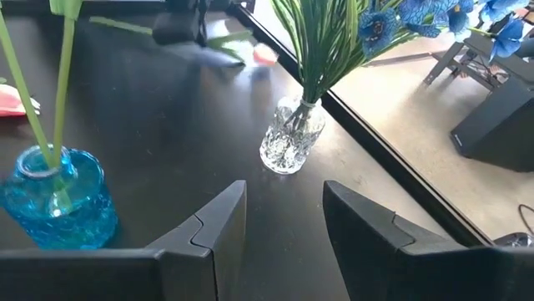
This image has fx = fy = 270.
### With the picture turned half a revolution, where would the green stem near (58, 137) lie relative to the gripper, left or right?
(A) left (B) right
B

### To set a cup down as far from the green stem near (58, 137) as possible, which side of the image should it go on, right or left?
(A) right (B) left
A

